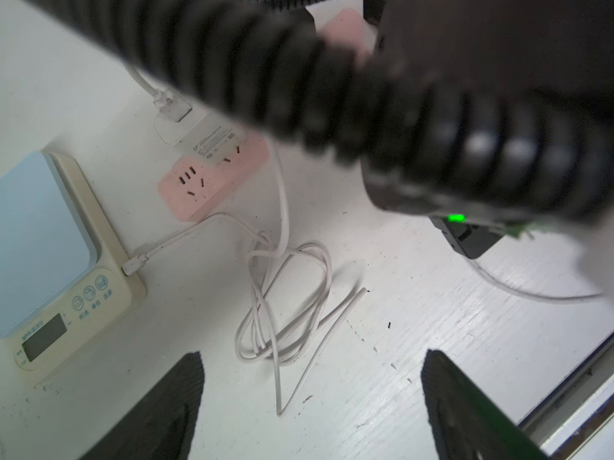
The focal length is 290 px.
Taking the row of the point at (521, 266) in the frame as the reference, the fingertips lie below it.
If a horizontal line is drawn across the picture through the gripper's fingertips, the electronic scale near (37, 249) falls above it.
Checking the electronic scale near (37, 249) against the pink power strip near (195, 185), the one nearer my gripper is the pink power strip.
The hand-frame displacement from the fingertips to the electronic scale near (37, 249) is 25.3 cm to the left, 6.3 cm down and 15.4 cm forward.
